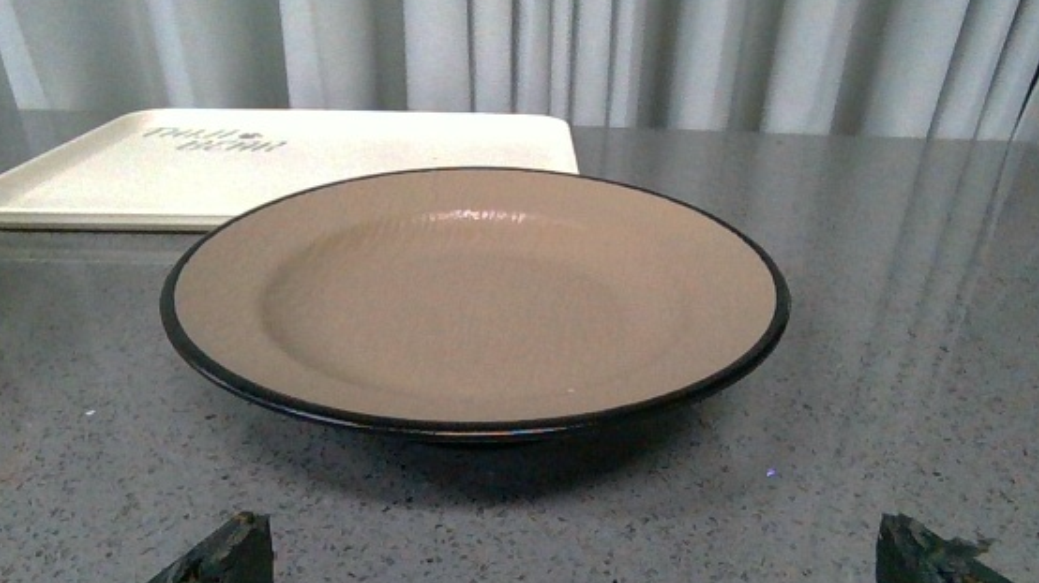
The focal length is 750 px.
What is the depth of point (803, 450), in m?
0.267
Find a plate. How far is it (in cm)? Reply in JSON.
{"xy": [441, 304], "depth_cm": 32.0}
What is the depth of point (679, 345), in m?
0.251
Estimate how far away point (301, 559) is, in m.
0.219
